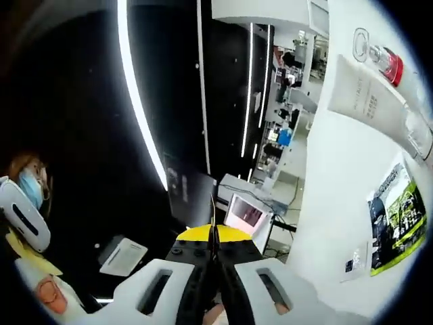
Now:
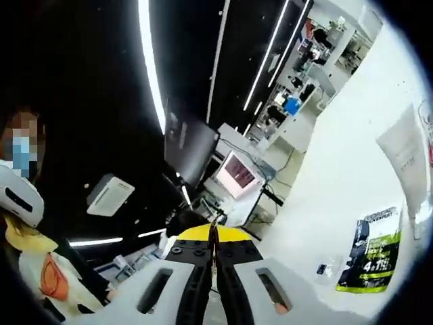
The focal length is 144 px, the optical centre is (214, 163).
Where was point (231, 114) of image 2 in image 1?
[231, 164]
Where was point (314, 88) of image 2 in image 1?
[299, 111]
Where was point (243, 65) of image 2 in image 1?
[230, 112]
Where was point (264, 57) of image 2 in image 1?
[247, 100]
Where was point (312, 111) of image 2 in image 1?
[303, 134]
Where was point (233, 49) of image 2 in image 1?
[218, 99]
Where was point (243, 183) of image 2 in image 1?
[253, 222]
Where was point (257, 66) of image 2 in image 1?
[243, 110]
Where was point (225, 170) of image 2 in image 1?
[233, 214]
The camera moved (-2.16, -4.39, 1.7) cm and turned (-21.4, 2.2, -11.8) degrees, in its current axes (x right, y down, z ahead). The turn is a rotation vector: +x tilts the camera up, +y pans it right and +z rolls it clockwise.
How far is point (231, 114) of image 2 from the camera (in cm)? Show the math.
Match in image 1: (231, 164)
Lens distortion: small
Corrected for the turn = (231, 164) rotated by (21.4, -2.2, 11.8) degrees = (232, 111)
Parallax in y = 111 − 114 = -3 px, too small to triangulate
Estimated depth ≈ 505.3 cm
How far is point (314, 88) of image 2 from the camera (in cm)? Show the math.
Match in image 1: (299, 111)
Lens distortion: too large to triangulate
Estimated depth ≈ 167.2 cm
